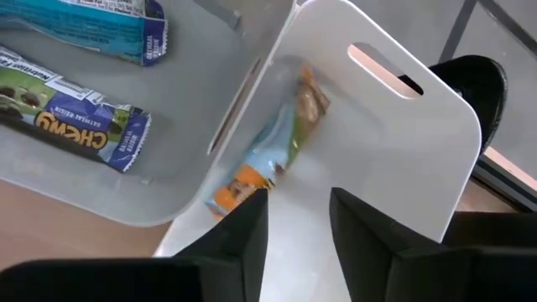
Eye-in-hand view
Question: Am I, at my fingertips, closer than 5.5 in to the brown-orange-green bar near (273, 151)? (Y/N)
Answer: Y.

